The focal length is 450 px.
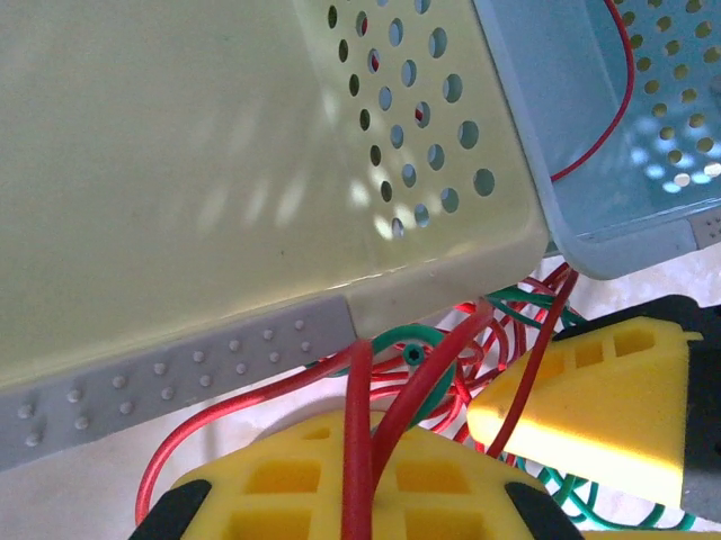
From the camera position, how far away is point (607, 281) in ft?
0.818

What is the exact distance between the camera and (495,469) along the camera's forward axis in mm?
68

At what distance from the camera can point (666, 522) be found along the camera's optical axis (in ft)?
0.761

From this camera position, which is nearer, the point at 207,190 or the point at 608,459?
the point at 608,459

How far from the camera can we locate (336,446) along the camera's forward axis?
7.4 cm

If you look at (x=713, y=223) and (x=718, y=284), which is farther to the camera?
(x=718, y=284)

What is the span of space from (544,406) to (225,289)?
11.1 centimetres

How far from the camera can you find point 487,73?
0.394 feet

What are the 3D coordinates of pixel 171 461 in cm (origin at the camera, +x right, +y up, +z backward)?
(-5.9, -6.2, -14.4)

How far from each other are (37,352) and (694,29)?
1.126ft

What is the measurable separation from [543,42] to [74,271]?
27.1 cm

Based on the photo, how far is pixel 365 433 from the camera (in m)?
0.061

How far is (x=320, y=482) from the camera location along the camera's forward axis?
0.214 ft

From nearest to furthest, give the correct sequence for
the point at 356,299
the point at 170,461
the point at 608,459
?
the point at 356,299 < the point at 608,459 < the point at 170,461

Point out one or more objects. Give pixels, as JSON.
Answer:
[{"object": "blue basket", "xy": [530, 101]}, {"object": "red strand", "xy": [356, 450]}, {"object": "red cable", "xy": [623, 108]}]

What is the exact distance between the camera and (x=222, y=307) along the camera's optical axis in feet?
0.524

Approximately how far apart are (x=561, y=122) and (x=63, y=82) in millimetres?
244

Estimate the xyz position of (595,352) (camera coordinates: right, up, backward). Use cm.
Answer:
(6.9, -2.3, -12.6)
